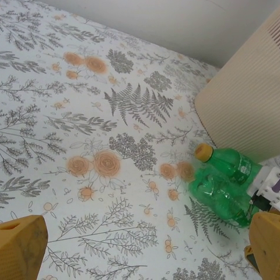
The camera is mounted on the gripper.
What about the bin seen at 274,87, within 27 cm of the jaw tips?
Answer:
no
